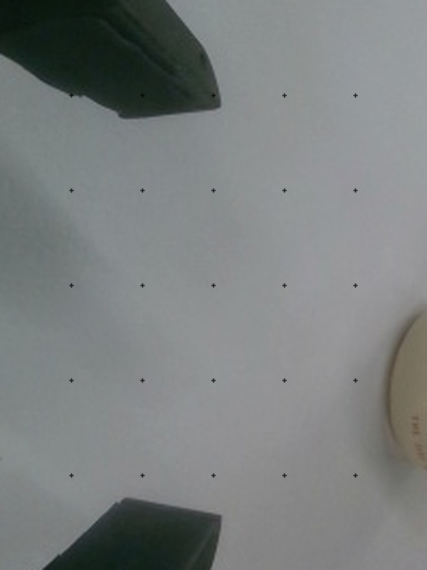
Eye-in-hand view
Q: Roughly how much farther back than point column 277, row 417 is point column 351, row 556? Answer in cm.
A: 5.0 centimeters
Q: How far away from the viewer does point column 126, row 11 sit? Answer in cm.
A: 6.1 centimeters
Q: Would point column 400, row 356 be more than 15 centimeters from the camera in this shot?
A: yes
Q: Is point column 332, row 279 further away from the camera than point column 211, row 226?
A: yes
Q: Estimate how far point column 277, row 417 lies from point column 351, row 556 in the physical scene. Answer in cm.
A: 11.5 centimeters
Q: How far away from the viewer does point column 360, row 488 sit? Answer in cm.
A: 26.4 centimeters
